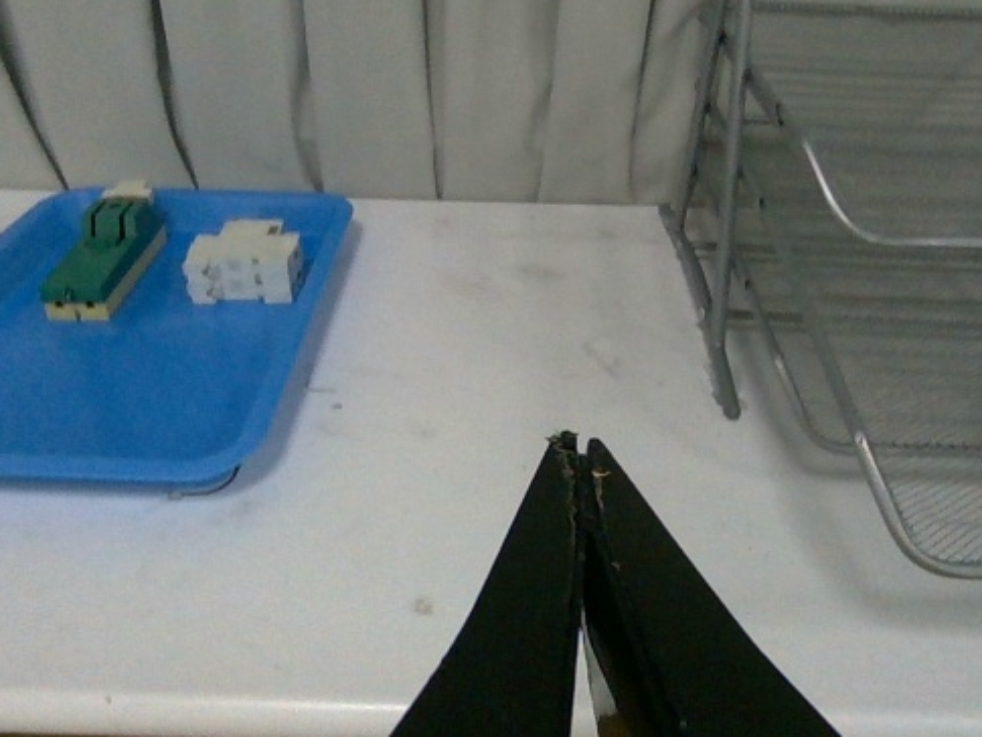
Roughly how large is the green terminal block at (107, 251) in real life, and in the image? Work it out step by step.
True size ~ 11.7 cm
Edges: (59, 319), (149, 194)
Apparent size = sqrt((149 - 59)**2 + (319 - 194)**2) = 154 px
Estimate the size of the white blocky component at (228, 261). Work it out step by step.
True size ~ 7.9 cm
Edges: (187, 261), (302, 261)
Apparent size = 302 - 187 = 115 px
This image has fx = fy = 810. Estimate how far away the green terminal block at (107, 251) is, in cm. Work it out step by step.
Depth = focal length * true size / apparent size = 810 * 11.7 / 154 = 61.5 cm
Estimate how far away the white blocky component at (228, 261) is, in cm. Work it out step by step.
Depth = focal length * true size / apparent size = 810 * 7.9 / 115 = 55.6 cm
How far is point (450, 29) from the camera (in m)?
0.632
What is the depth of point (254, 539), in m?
0.408
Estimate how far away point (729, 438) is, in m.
0.481
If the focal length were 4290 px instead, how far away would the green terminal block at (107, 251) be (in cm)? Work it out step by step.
Depth = focal length * true size / apparent size = 4290 * 11.7 / 154 = 325.9 cm
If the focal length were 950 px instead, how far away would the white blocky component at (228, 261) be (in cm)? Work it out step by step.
Depth = focal length * true size / apparent size = 950 * 7.9 / 115 = 65.3 cm
